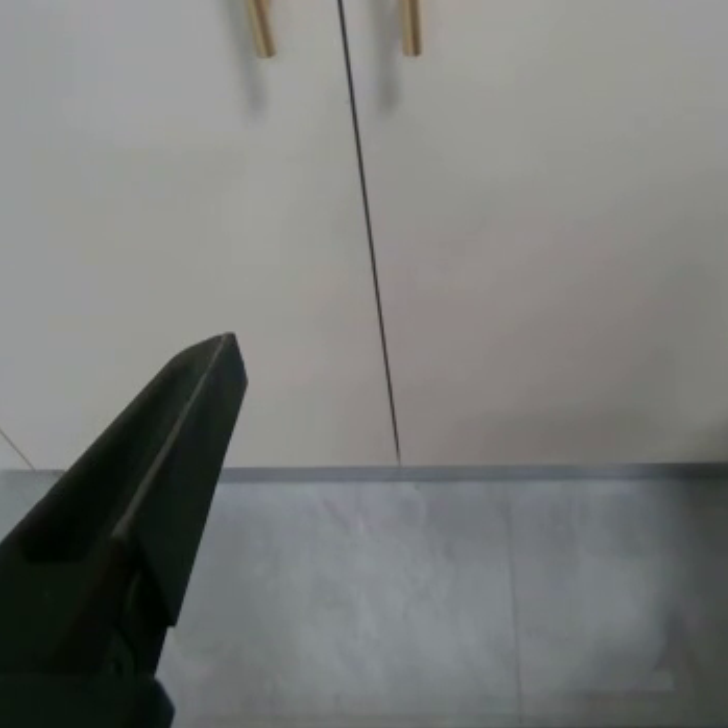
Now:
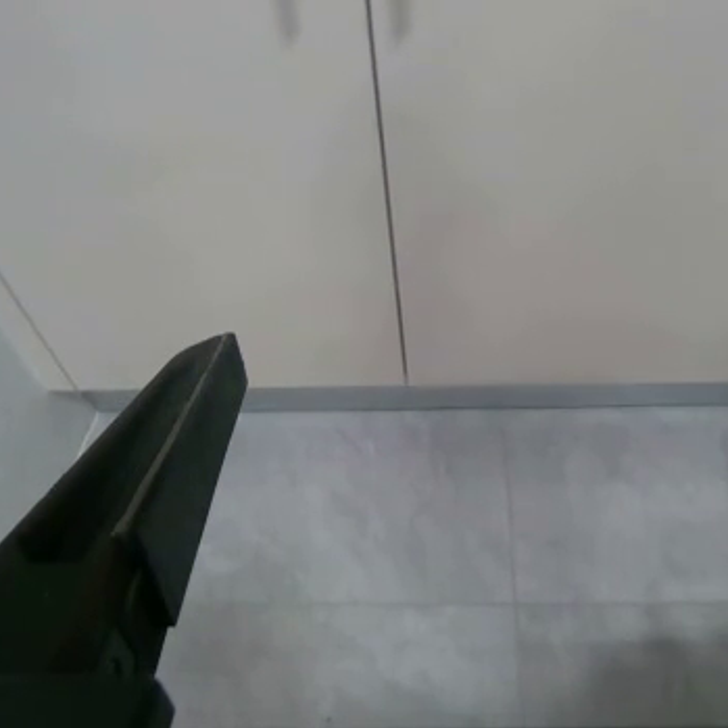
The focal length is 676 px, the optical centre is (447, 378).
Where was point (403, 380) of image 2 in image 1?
[395, 460]
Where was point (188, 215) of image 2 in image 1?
[146, 300]
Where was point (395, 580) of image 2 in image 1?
[387, 686]
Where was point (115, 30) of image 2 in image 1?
[44, 102]
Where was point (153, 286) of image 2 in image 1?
[111, 370]
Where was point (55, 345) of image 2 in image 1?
[6, 425]
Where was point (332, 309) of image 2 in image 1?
[315, 393]
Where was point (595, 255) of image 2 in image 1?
[615, 340]
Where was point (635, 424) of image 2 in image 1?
[651, 497]
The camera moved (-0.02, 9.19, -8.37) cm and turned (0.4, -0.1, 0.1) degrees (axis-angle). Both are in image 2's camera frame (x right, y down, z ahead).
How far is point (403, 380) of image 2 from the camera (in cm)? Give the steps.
Match in image 1: (395, 460)
Lens distortion: small
Corrected for the turn = (395, 460) rotated by (-0.4, 0.1, -0.1) degrees = (396, 465)
Disparity in y = 465 - 380 = 85 px
Pixels from centre = 465 - 378 = 87 px
Depth = (focal length × move down - pixels from centre × move ahead) / disparity = (676 × 9.19 - 87 × (-8.37)) / 85 = (6212.44 - (-728.19)) / 85 = 6940.63 / 85 = 81.7 cm
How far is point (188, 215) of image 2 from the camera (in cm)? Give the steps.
Match in image 1: (146, 300)
Lens distortion: small
Corrected for the turn = (146, 300) rotated by (-0.4, 0.1, -0.1) degrees = (148, 305)
Disparity in y = 305 - 215 = 90 px
Pixels from centre = 305 - 378 = -73 px
Depth = (focal length × move down - pixels from centre × move ahead) / disparity = (676 × 9.19 - (-73) × (-8.37)) / 90 = (6212.44 - 611.01) / 90 = 5601.43 / 90 = 62.2 cm
